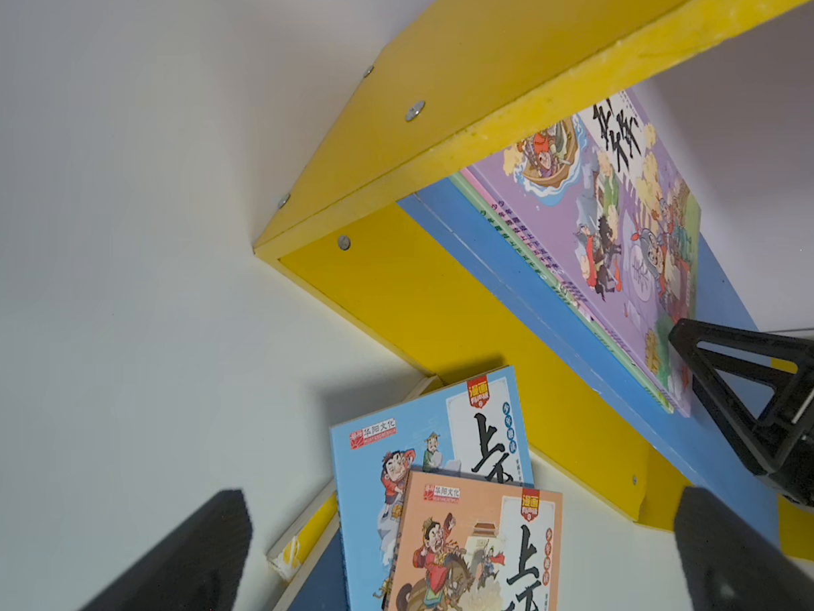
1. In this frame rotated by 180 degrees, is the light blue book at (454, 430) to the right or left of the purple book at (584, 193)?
right
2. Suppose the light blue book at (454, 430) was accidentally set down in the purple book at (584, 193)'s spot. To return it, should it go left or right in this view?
left
